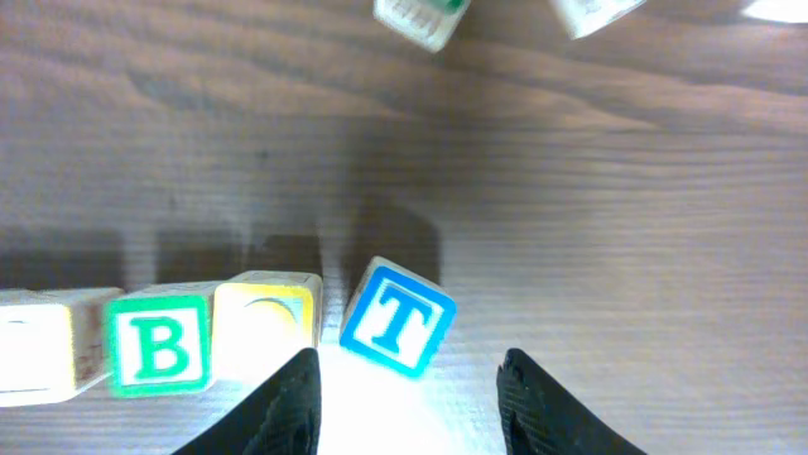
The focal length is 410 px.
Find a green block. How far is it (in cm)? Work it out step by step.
Position in the image: (158, 326)
Endpoints: (108, 346), (210, 343)
Apparent size = sqrt((210 - 108)**2 + (346 - 343)**2) = 102 px
Actual size ~ 3.0 cm
Distance from the camera = focal length * actual size / apparent size = 410 * 3.0 / 102 = 12.1 cm
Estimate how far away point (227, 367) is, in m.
0.129
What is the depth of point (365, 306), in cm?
13.3
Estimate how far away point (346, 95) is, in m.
0.160
